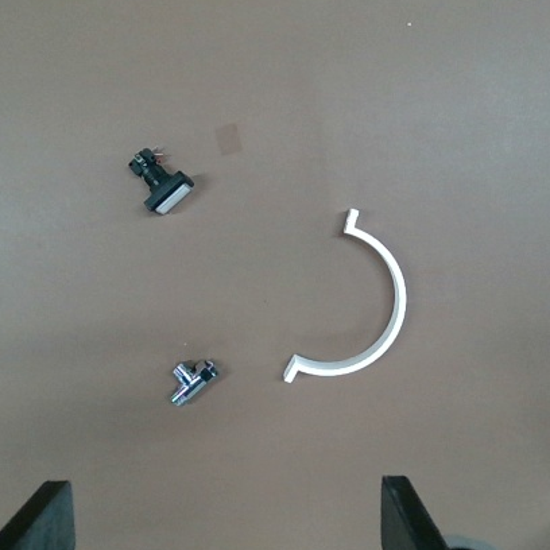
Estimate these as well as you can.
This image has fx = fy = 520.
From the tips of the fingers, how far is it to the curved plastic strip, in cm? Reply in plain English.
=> The fingertips are 39.8 cm from the curved plastic strip.
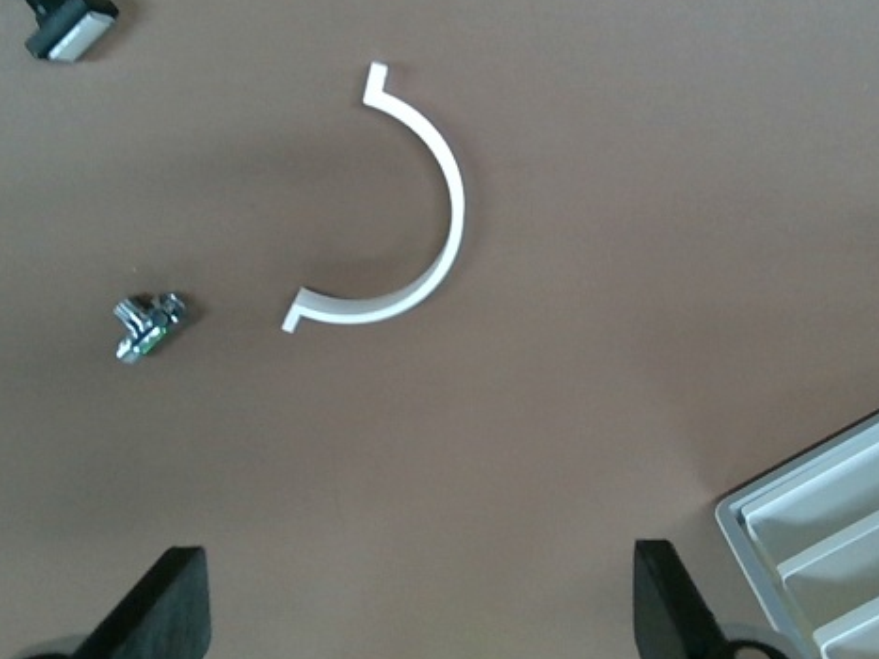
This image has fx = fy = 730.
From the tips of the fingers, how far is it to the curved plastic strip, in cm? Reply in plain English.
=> The fingertips are 36.5 cm from the curved plastic strip.
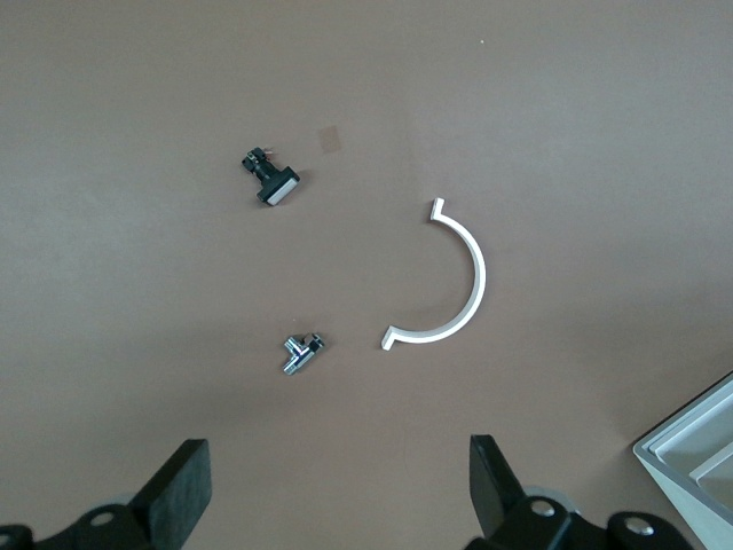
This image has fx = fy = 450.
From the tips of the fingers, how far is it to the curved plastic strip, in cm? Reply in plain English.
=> The fingertips are 39.1 cm from the curved plastic strip.
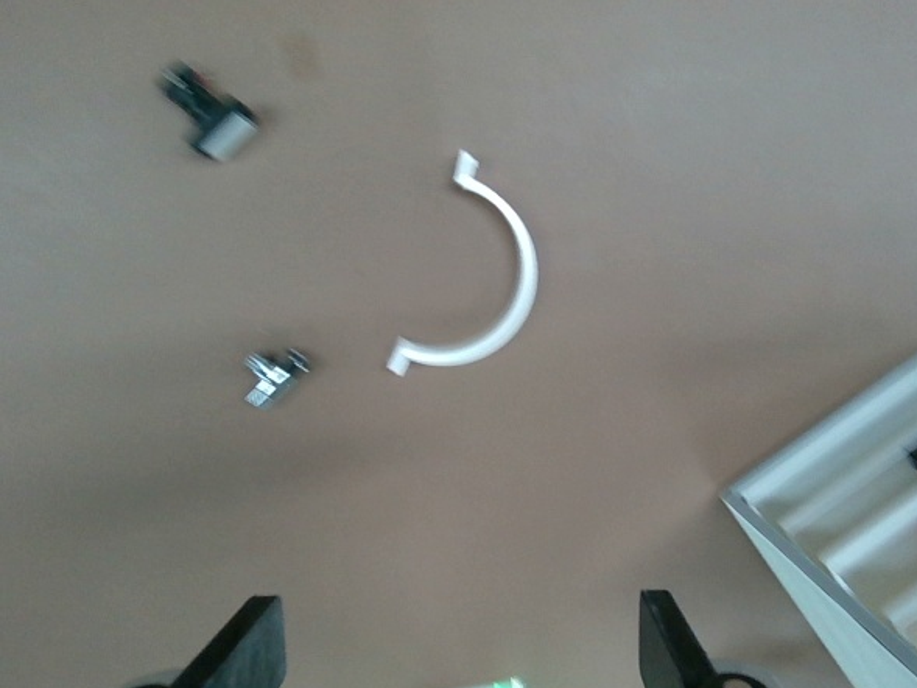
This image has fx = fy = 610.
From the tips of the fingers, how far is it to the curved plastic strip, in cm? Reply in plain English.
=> The fingertips are 38.8 cm from the curved plastic strip.
